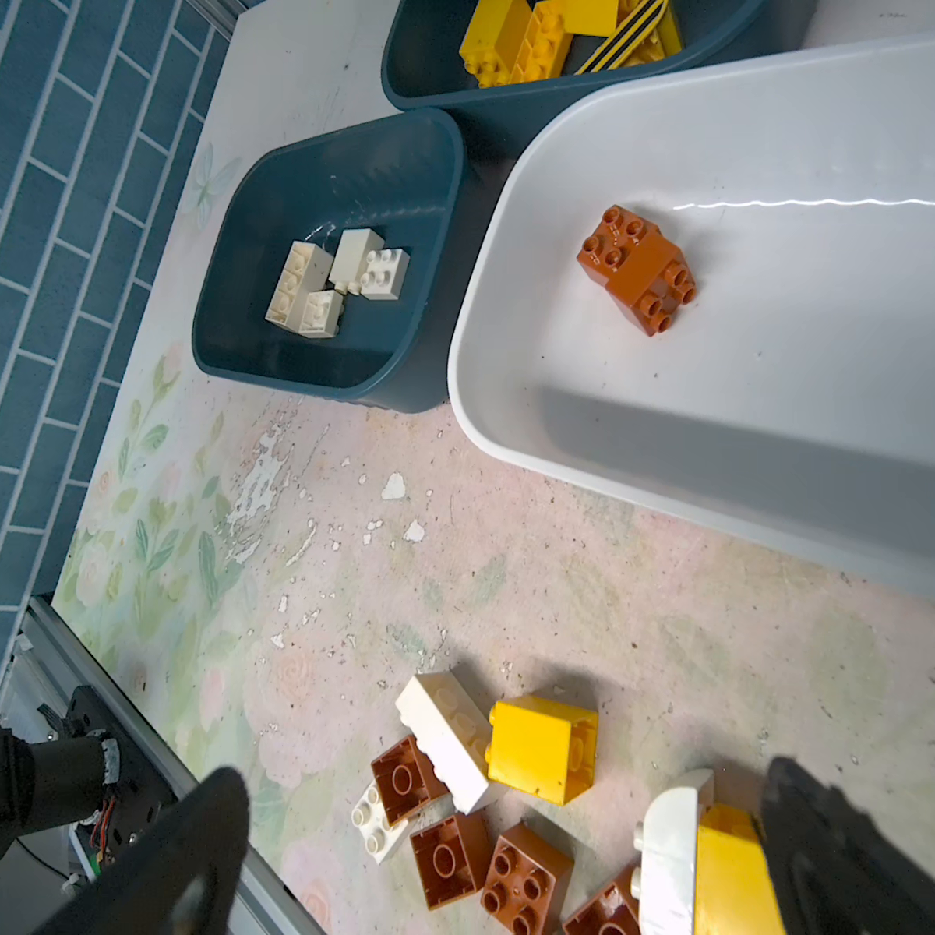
In gripper coordinates, the offset from the fingertips to the white container seen at (931, 394) is 171 mm right, 27 mm up and 134 mm forward.
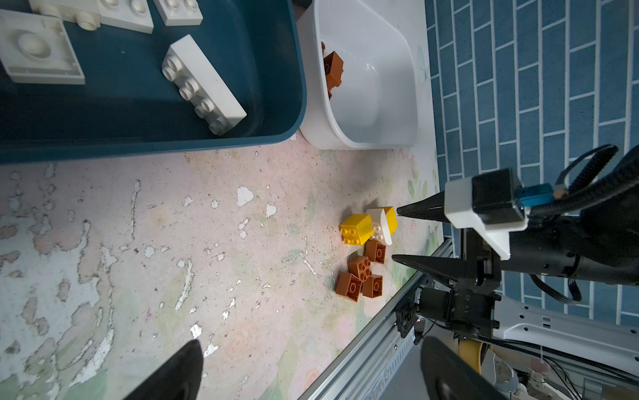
In gripper coordinates, the offset from the fingertips to the white container seen at (367, 117) is 103 mm right, 57 mm up and 363 mm forward.
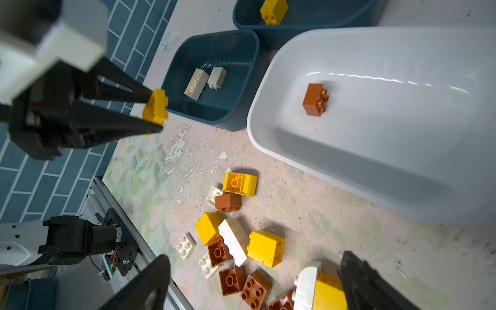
In gripper coordinates, the offset from the fingertips to the white tub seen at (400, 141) is 177 mm right, 16 mm up and 131 mm forward.
